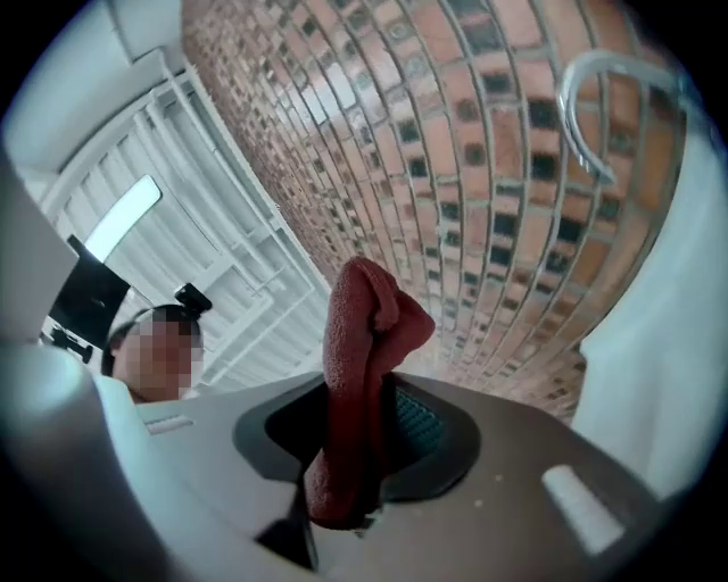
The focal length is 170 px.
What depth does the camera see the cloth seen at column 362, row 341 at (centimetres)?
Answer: 9.8
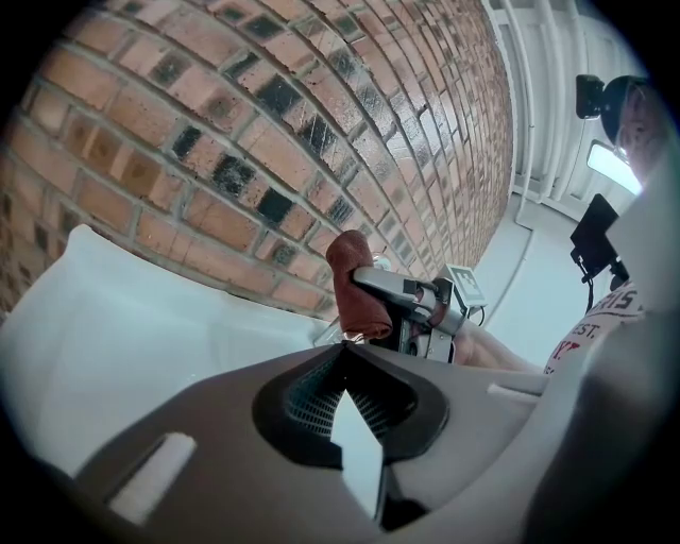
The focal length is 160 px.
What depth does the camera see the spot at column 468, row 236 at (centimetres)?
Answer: 73.4
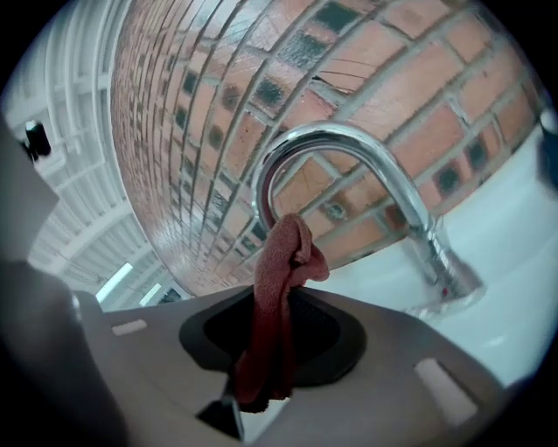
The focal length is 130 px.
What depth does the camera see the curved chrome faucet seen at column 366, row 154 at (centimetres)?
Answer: 8.0
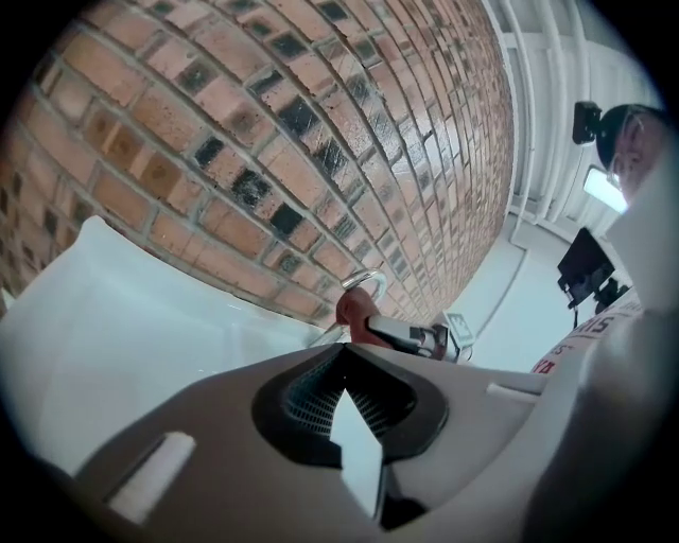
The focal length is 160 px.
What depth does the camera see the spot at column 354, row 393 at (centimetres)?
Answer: 9.4
